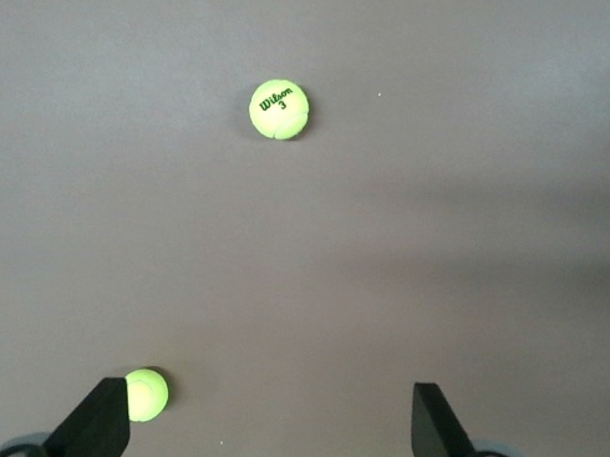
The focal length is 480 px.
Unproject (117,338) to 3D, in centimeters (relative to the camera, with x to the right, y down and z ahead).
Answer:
(-26.1, 15.3, 66.8)

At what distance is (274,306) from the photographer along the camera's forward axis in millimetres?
652

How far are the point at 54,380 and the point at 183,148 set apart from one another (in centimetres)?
38.6

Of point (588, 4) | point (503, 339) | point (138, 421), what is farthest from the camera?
point (138, 421)

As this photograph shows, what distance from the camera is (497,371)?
66.0 centimetres

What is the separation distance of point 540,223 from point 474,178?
0.105 m

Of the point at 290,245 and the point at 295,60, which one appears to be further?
the point at 290,245

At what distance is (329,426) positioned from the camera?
0.685m

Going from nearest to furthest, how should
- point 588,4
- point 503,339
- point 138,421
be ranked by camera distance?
1. point 588,4
2. point 503,339
3. point 138,421

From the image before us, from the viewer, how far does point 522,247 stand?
62.5 cm

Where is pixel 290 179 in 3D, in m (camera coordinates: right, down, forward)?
(-0.019, -0.062, 0.616)

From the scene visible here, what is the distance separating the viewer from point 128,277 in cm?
64.9

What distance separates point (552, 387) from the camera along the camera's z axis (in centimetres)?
66.3

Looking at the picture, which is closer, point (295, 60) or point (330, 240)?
point (295, 60)

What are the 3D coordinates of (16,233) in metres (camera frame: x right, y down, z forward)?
(-0.388, 0.007, 0.642)

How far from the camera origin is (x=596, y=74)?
579mm

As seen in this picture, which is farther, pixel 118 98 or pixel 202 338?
pixel 202 338

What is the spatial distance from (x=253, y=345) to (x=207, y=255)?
0.140 metres

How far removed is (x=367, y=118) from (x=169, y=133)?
9.83 inches

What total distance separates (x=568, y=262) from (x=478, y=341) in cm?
15.6

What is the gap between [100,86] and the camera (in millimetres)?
600

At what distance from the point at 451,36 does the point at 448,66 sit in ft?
0.113

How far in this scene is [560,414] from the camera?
67.0 cm
